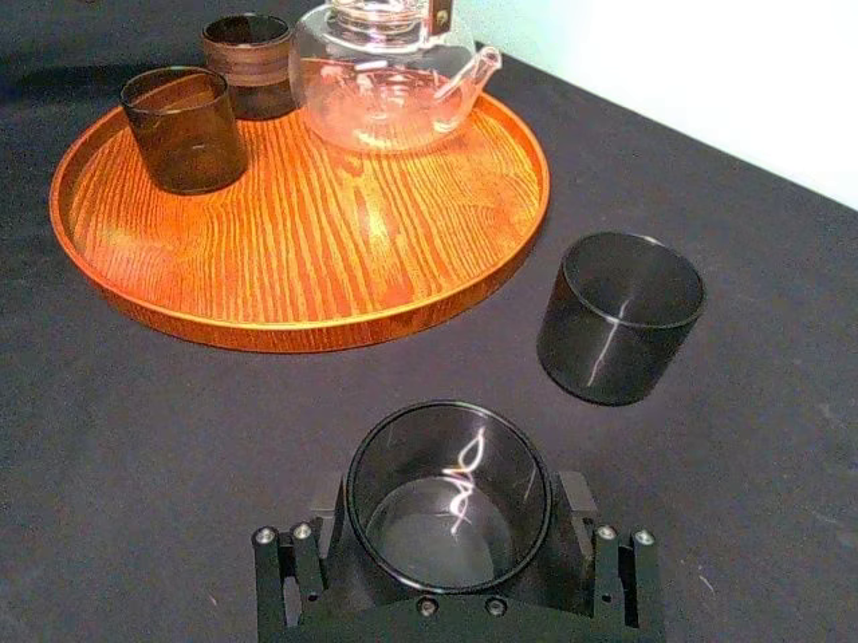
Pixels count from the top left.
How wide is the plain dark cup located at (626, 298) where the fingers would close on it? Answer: 6 cm.
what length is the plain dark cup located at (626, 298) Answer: 9 cm.
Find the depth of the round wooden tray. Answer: 32 cm.
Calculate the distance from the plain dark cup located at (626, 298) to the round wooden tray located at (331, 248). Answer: 17 cm.
